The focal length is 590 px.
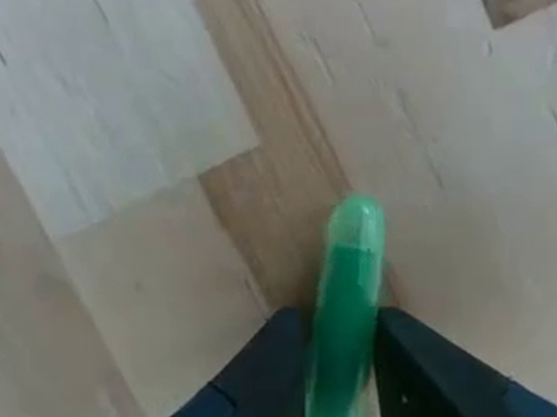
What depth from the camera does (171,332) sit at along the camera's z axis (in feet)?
0.38

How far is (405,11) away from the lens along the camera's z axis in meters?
0.10

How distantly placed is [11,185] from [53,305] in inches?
0.95

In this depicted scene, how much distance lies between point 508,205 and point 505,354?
0.093 ft

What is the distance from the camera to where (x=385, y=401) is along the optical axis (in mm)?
96

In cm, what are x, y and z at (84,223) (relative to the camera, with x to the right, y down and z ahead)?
(-3.7, 0.3, 11.3)

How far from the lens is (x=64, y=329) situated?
4.58 inches

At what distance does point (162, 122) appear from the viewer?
109 mm

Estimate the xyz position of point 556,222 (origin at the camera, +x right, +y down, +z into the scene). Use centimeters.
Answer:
(5.0, 0.2, 10.5)

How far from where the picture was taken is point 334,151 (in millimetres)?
107

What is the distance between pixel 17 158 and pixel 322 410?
7.4 cm

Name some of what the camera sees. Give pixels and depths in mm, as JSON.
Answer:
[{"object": "green marker", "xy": [352, 251], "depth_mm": 104}]

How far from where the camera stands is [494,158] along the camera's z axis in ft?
0.34

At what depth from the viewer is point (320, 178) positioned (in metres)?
0.11

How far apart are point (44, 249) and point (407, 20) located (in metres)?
0.08

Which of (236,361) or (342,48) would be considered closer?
(236,361)

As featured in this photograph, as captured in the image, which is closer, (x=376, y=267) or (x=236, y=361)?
(x=236, y=361)
